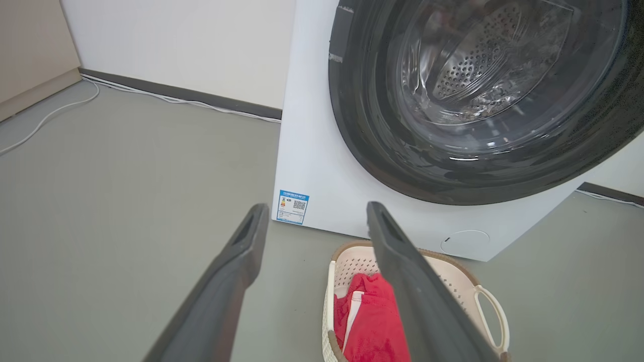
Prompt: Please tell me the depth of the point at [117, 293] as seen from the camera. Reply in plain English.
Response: The point at [117, 293] appears at a camera distance of 44 centimetres.

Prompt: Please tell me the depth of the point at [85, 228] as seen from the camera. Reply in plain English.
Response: The point at [85, 228] appears at a camera distance of 52 centimetres.

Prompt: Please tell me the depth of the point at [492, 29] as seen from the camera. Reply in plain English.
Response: The point at [492, 29] appears at a camera distance of 35 centimetres.

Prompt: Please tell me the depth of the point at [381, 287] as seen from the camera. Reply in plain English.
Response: The point at [381, 287] appears at a camera distance of 46 centimetres.

